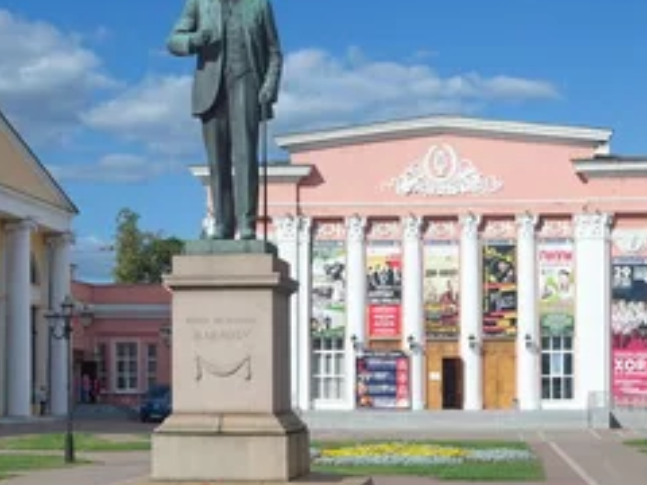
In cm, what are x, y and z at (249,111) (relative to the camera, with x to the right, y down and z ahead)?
(-73, -128, 1451)

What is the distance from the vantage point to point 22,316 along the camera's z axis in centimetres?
6193

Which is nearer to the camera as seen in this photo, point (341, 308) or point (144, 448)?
point (144, 448)

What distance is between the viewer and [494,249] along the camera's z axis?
62.5 m

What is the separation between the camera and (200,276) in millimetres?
13727

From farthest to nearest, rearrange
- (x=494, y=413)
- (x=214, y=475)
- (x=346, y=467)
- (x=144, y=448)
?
1. (x=494, y=413)
2. (x=144, y=448)
3. (x=346, y=467)
4. (x=214, y=475)

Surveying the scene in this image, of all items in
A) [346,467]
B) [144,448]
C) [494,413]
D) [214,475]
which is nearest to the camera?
[214,475]

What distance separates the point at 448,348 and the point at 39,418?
17526 millimetres

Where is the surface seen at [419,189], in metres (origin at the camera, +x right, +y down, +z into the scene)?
(4.06, -2.23, 62.84)

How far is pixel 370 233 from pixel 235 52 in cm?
4901

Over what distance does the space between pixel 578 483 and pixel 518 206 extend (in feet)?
116

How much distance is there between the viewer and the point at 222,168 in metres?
14.7

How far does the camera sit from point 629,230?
61822 mm

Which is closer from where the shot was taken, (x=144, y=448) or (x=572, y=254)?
(x=144, y=448)

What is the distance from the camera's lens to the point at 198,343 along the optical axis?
1375 centimetres

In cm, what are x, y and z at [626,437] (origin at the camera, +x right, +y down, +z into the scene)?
(996, 641, 4898)

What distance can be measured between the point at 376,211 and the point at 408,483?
120ft

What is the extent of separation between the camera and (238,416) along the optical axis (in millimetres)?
13607

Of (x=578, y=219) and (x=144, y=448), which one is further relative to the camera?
(x=578, y=219)

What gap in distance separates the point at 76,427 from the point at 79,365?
16.6m

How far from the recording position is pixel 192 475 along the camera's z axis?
534 inches

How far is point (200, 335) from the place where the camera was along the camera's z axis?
1375cm

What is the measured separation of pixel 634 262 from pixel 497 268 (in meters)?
5.66
